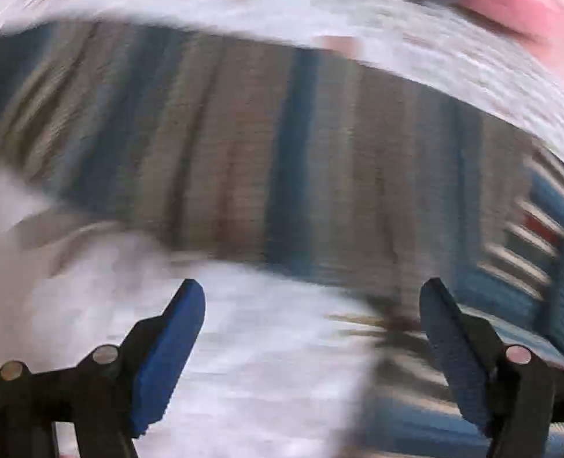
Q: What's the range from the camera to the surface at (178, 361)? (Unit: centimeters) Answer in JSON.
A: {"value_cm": 9}
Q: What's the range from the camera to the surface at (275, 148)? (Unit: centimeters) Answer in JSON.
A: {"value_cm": 21}
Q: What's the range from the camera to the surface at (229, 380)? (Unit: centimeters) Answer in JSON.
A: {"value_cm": 18}
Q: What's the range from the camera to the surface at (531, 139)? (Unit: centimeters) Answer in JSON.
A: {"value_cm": 24}
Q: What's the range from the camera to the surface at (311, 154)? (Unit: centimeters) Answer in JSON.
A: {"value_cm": 21}
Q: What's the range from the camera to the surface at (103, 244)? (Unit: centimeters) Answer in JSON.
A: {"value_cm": 18}
